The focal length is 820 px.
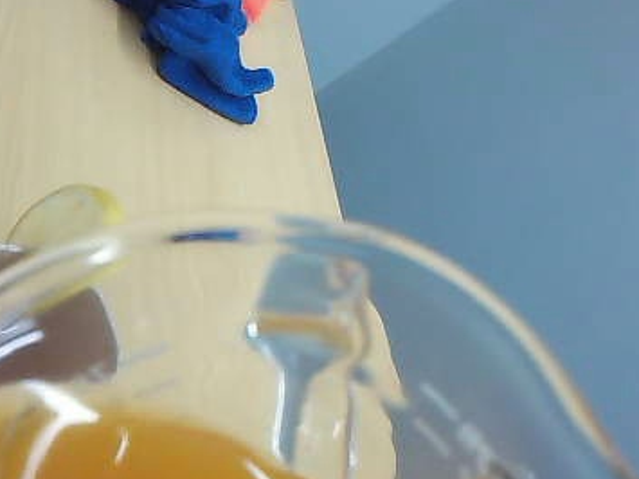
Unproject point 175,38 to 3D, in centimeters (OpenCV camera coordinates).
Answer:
(-10.5, -14.6, 58.7)

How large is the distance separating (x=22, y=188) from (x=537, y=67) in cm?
180.8

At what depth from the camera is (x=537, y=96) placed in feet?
6.60

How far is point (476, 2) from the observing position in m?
2.29

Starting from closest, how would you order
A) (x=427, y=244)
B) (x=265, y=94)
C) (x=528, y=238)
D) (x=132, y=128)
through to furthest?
(x=132, y=128)
(x=265, y=94)
(x=528, y=238)
(x=427, y=244)

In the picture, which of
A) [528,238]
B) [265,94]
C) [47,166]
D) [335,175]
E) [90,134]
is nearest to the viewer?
[47,166]

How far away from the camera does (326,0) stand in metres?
2.28

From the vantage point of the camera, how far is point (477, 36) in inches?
87.84

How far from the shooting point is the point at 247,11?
2.493 ft

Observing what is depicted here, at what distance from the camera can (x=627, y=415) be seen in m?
1.59

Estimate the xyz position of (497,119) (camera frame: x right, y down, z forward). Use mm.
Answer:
(456, -305, 2061)

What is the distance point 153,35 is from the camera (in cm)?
60.1

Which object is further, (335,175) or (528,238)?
(335,175)

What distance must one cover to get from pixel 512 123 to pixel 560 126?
13.8cm

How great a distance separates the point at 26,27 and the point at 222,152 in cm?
17.7

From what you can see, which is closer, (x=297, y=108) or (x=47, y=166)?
(x=47, y=166)

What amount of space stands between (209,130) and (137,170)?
0.11 m

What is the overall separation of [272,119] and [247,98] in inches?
2.71

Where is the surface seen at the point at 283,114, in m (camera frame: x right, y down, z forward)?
(-0.034, -0.117, 0.762)

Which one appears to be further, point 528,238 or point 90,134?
point 528,238

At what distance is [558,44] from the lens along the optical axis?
2.03 meters

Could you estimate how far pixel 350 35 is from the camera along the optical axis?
2408mm

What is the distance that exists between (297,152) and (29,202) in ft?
1.11
